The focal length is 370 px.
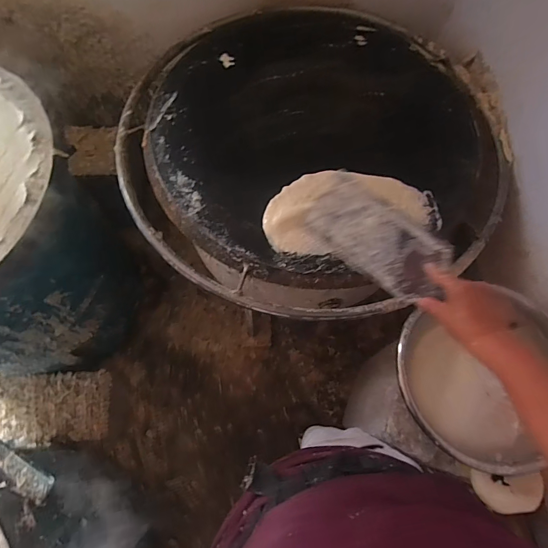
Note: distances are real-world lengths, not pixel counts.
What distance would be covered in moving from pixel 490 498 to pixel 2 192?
97.0 centimetres

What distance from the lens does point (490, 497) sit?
0.579 meters

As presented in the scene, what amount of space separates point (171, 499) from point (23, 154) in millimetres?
1036

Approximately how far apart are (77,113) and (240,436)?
1.142m

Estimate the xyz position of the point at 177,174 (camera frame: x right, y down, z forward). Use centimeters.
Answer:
(-17.3, -17.9, 66.0)

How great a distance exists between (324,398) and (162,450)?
1.835 ft

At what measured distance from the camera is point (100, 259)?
40.61 inches

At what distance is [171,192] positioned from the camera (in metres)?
0.652

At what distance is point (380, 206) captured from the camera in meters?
0.567

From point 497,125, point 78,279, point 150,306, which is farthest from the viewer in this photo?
point 150,306

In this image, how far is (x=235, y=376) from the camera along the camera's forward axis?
1291 mm

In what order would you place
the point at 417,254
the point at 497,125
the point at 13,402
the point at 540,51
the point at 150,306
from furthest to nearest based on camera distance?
the point at 150,306 → the point at 13,402 → the point at 497,125 → the point at 540,51 → the point at 417,254

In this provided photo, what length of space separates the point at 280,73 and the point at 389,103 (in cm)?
22.9

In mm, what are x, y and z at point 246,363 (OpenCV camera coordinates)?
(-97, 318, 1304)

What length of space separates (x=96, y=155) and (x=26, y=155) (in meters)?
0.491

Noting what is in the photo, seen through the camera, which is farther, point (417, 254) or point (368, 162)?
point (368, 162)

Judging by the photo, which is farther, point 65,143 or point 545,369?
point 65,143

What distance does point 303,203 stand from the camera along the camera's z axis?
606 millimetres

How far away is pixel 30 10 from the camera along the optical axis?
3.007 ft

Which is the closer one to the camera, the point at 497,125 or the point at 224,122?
the point at 224,122

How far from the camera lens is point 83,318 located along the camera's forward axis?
1.019 m

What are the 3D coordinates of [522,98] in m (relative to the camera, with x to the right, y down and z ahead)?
(0.474, -0.335, 0.691)

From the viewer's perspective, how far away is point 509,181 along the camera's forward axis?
731 millimetres
